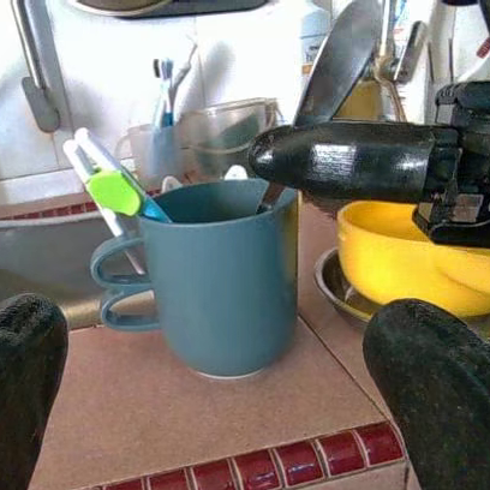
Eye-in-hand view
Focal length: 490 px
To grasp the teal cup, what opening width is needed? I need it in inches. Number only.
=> 4
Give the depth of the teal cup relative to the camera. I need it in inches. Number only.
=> 9
